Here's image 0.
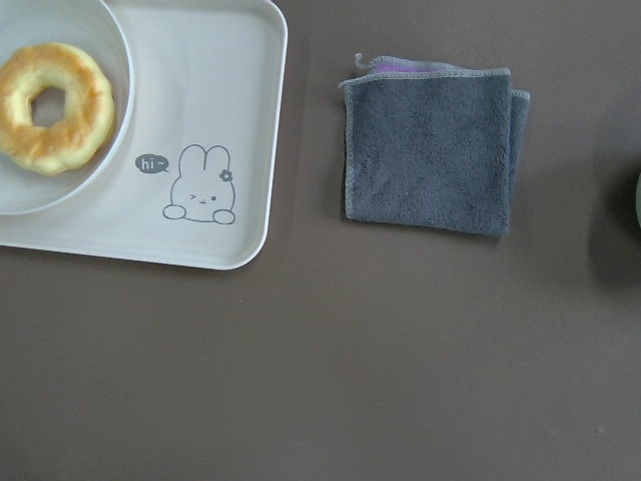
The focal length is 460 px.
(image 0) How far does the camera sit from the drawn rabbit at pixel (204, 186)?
It's roughly 372 millimetres from the lens.

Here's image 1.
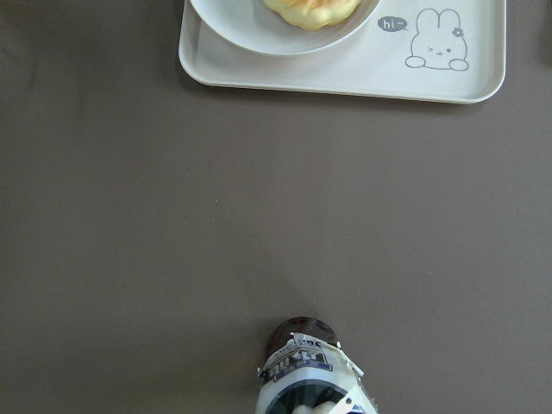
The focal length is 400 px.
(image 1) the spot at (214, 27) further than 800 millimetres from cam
No

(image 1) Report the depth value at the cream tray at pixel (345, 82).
Estimated at 383 millimetres.

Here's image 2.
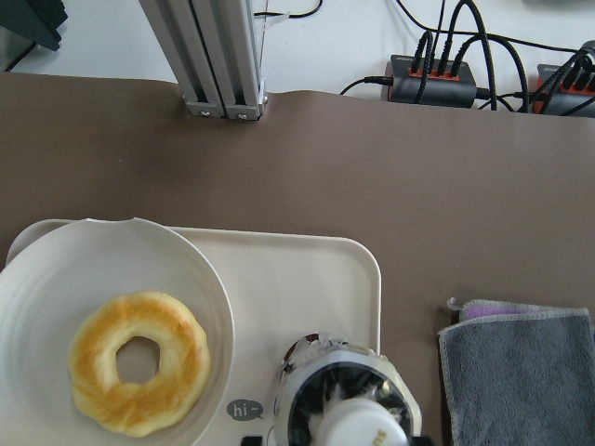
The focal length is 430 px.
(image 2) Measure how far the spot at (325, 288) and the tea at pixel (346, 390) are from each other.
Best guess: 187 millimetres.

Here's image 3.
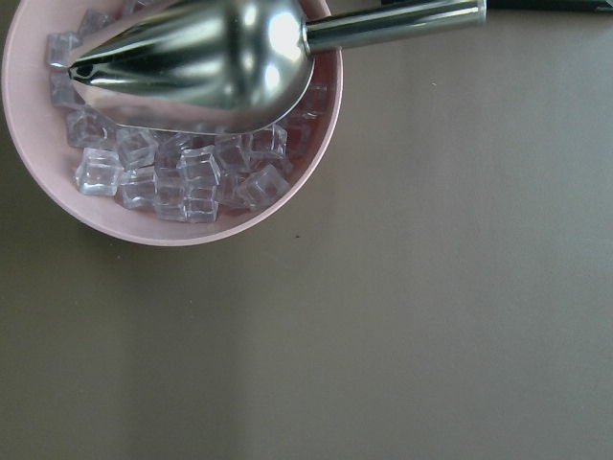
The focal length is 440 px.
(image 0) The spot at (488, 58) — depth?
About 358 millimetres from the camera.

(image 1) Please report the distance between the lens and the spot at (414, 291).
Somewhere near 357 millimetres.

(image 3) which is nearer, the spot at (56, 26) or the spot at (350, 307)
Should be the spot at (56, 26).

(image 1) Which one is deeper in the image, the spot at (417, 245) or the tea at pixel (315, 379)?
Farther: the spot at (417, 245)

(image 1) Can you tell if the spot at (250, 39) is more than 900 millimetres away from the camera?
No

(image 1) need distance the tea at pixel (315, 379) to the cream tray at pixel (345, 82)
Estimated: 283 millimetres.

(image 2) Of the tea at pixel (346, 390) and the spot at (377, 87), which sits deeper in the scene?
The spot at (377, 87), by depth.

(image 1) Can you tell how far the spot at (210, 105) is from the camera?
I'd say 386 millimetres.

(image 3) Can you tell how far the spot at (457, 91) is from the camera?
359 millimetres from the camera.

